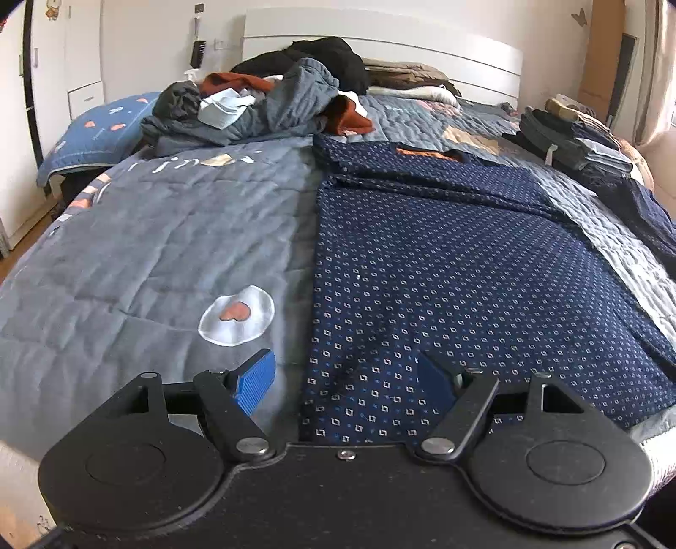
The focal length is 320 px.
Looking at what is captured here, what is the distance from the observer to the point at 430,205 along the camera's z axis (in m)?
0.435

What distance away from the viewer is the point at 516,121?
1.387m

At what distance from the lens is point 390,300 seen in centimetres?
26.9

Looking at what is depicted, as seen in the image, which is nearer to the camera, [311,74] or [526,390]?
[526,390]

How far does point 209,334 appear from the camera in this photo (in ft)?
0.752

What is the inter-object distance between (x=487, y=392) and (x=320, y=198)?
335mm

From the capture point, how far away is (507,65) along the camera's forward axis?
56.75 inches

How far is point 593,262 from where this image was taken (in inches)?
14.96

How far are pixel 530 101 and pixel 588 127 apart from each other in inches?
50.00

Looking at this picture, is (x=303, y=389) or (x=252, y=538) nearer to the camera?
(x=252, y=538)

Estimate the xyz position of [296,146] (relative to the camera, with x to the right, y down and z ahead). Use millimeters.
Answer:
(-96, -257, 577)

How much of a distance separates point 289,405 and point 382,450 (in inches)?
5.84

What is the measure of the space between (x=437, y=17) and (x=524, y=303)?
188.9 centimetres

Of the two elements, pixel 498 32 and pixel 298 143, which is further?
pixel 498 32

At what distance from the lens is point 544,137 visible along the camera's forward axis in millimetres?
783

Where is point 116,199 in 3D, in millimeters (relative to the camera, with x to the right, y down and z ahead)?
(-362, -125, 393)

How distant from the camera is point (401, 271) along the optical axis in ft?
0.986

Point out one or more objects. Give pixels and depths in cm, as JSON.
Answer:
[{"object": "blue pillow", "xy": [97, 127], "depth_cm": 69.8}, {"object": "white headboard", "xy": [423, 47], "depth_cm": 140.2}, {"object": "navy dotted garment", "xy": [444, 275], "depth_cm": 30.5}, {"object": "grey quilt", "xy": [148, 254], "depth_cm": 30.2}]
